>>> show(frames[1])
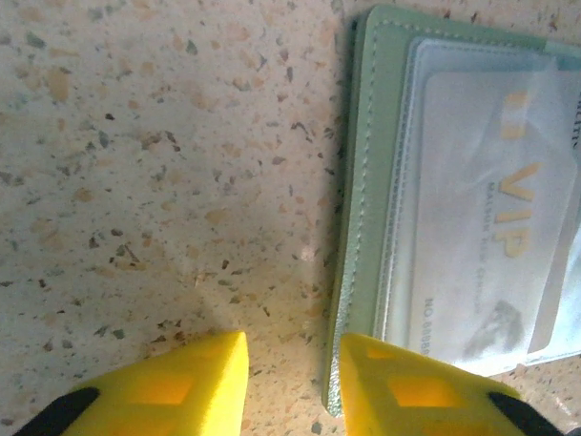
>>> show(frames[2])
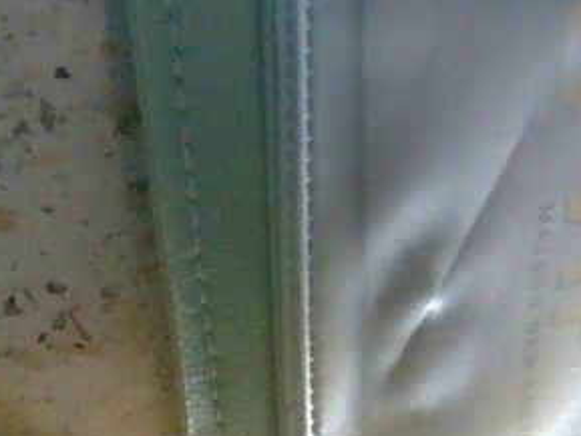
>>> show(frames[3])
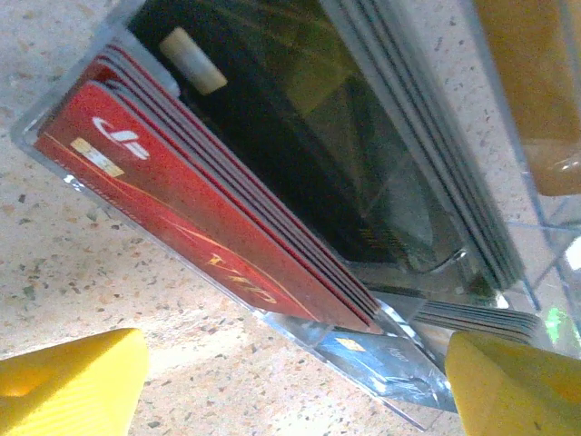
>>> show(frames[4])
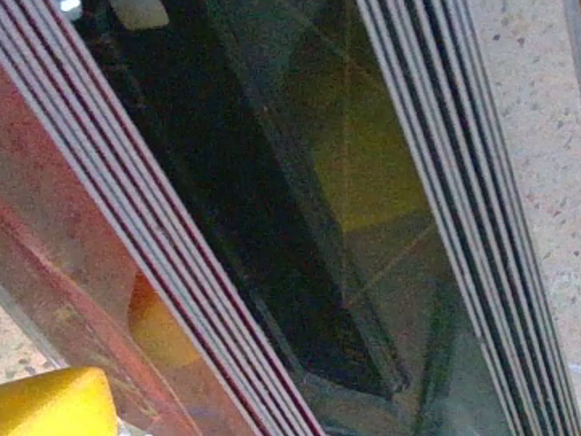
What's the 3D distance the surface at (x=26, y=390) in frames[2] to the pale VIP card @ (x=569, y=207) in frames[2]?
I get 6.4 centimetres.

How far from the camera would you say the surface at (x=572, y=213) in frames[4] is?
Around 18.0 centimetres.

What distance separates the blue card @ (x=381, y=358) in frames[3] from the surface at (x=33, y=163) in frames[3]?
It comes to 13.1 centimetres.

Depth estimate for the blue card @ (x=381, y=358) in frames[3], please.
It's roughly 13.5 centimetres from the lens.

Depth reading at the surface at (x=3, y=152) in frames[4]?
The camera is 7.0 centimetres from the surface at (x=3, y=152) in frames[4].

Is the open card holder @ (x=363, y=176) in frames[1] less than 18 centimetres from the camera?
Yes

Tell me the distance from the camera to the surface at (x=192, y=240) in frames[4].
I'd say 6.9 centimetres.

